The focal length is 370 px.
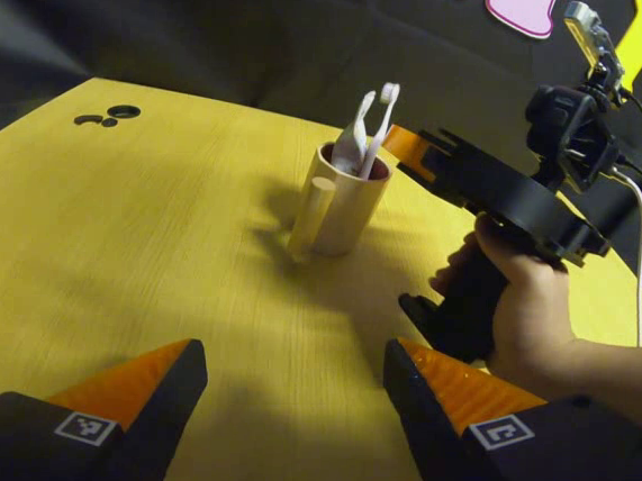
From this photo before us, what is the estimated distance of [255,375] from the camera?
0.245m

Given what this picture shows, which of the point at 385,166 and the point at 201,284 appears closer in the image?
the point at 201,284

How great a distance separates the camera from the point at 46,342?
7.80 inches

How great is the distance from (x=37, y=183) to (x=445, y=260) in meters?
0.483

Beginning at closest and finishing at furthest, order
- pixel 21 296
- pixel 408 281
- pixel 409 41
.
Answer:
pixel 21 296, pixel 408 281, pixel 409 41

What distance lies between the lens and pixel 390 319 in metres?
0.325

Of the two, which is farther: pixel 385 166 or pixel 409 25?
pixel 409 25

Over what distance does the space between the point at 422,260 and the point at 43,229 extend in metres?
0.402

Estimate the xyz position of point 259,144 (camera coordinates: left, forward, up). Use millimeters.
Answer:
(90, 498, 157)

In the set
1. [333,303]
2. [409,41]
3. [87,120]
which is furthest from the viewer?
[409,41]

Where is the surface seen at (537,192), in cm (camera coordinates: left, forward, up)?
(-11.2, 16.0, 2.3)

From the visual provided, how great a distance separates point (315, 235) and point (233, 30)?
40.2 cm

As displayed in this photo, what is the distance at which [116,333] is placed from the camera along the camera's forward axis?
230 mm

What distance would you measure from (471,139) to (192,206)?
21.53 inches

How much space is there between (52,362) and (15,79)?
1.936 ft

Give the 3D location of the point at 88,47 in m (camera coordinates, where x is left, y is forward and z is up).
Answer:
(0.405, 0.439, 0.363)

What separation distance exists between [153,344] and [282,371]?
0.098m

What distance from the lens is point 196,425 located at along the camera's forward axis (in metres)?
0.201

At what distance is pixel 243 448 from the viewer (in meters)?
0.198

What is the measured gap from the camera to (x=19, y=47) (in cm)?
36.6

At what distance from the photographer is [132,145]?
40.5cm

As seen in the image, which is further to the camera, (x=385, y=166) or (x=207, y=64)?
(x=207, y=64)

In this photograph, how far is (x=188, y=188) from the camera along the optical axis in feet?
1.248
